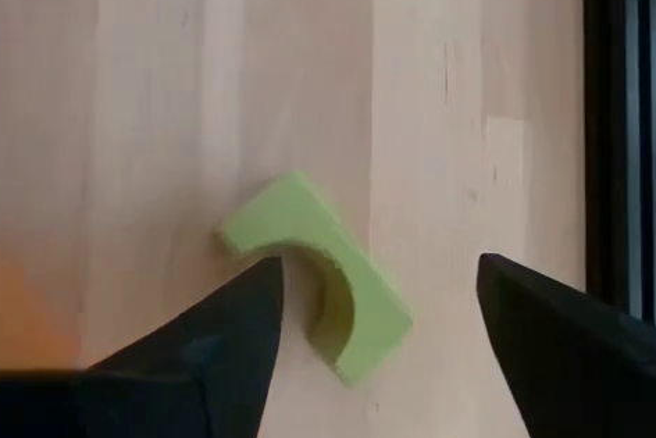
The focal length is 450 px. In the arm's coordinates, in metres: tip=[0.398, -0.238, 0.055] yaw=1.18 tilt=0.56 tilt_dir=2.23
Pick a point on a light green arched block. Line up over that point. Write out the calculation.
Light green arched block: at (287, 219)
Spot straight below the gripper: (344, 279)
Offset right in the picture ≈ -0.018 m
Offset up in the picture ≈ 0.017 m
Picture right, in the arm's axes = (cos(yaw), sin(yaw)) = (cos(1.18), sin(1.18)) = (0.381, 0.925)
Picture up, in the arm's axes = (-sin(yaw), cos(yaw)) = (-0.925, 0.381)
Move = offset right * picture right + offset up * picture up = -0.018 * (0.381, 0.925) + 0.017 * (-0.925, 0.381) = (-0.023, -0.010) m
Goal = tip + move = (0.398, -0.238) + (-0.023, -0.010) = (0.375, -0.248) m
Distance to move = sqrt((-0.023)^2 + (-0.010)^2) = 0.025 m
Lined up already (within 0.02 m)? 0.025 >= 0.02, so no
